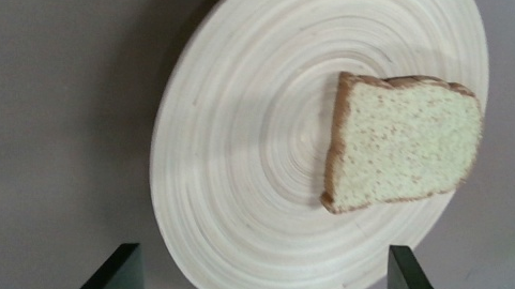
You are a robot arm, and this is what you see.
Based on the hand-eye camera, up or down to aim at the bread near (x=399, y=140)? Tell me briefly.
Go up.

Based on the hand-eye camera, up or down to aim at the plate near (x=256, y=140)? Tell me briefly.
Go up.

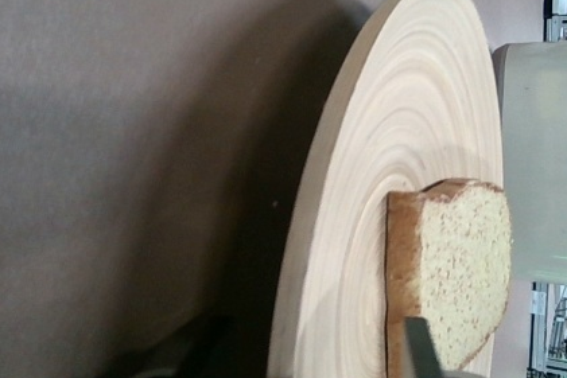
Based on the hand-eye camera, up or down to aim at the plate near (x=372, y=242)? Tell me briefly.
Go up.

